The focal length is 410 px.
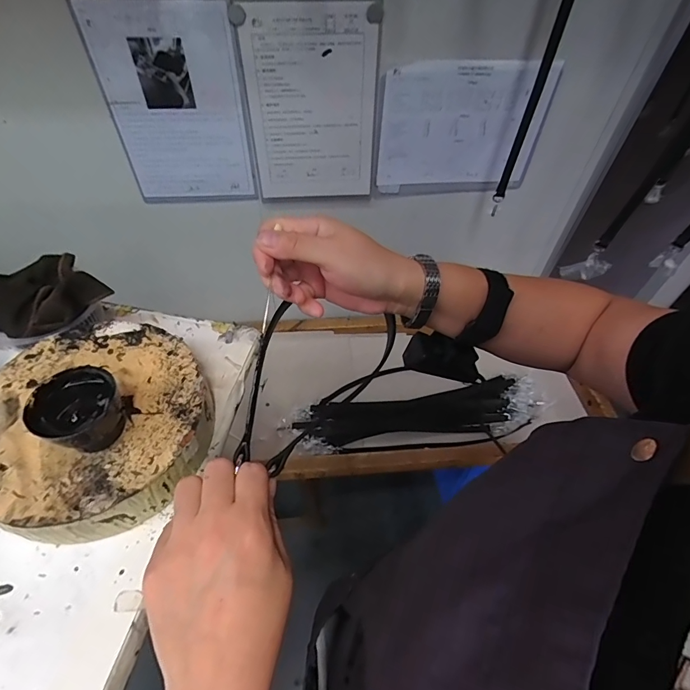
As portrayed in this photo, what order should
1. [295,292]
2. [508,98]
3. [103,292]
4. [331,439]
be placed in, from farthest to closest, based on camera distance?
[331,439]
[508,98]
[103,292]
[295,292]

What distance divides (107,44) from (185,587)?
0.729 metres

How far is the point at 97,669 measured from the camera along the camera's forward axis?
0.954 feet

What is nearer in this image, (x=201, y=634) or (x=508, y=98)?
(x=201, y=634)

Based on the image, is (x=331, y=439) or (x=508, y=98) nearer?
(x=508, y=98)

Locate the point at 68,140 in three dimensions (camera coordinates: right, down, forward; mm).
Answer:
(-463, -342, 681)

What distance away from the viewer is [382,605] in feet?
0.791

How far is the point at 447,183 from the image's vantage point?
2.655 feet

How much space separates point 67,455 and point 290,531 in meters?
1.004

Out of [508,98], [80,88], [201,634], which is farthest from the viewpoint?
[508,98]

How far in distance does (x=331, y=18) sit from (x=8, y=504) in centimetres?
70.7

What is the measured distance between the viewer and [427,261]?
32.5 cm

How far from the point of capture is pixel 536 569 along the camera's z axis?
170mm

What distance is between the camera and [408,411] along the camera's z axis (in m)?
0.923

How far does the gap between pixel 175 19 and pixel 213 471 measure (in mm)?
651

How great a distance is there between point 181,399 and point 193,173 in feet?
1.778

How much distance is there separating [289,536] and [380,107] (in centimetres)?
112.5

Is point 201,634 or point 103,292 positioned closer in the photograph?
point 201,634

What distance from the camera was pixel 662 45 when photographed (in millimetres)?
623

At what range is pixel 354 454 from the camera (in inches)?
33.63

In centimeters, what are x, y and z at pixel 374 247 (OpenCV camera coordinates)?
(2.3, -7.4, 31.0)

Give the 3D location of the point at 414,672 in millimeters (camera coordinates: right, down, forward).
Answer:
(31, 145, 180)

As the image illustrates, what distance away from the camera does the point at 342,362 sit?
1.011 metres
